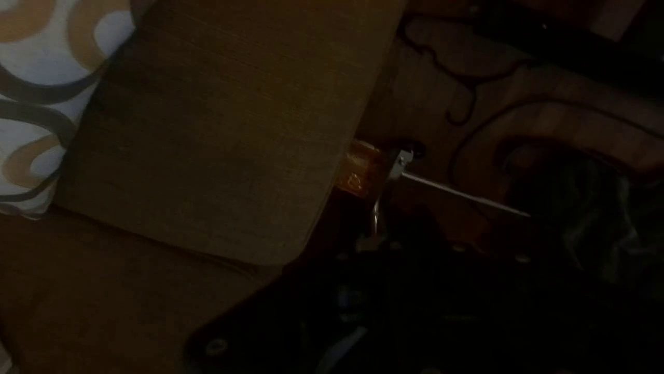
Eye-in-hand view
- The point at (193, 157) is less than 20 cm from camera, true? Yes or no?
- no
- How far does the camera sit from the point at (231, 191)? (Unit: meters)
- 0.470 m
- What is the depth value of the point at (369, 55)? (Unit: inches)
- 15.7 in
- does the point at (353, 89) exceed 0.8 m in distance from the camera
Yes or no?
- no
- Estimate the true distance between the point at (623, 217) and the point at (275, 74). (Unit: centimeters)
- 77.0 cm
